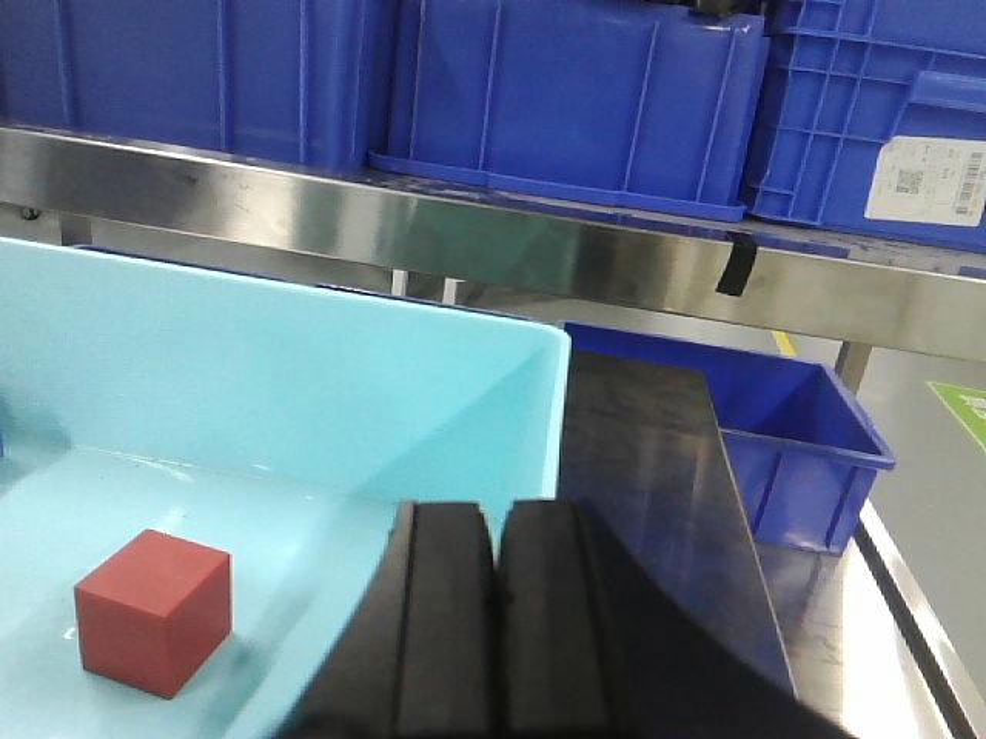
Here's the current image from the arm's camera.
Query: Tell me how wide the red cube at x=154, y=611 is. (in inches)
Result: 2.2 in
